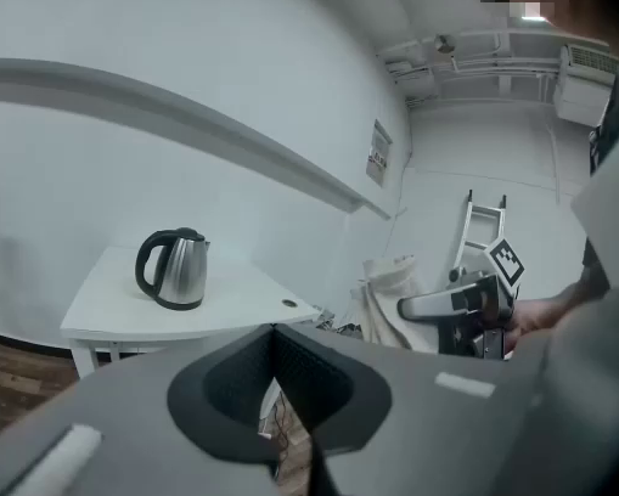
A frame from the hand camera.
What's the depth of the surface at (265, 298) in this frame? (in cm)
approx. 70.6 cm
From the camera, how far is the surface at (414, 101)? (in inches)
approx. 68.3 in
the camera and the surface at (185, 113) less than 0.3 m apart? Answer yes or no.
no
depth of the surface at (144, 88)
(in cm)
approx. 38.4 cm
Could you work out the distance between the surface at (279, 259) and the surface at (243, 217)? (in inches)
approx. 16.4 in
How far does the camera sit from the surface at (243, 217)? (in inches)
approx. 38.9 in
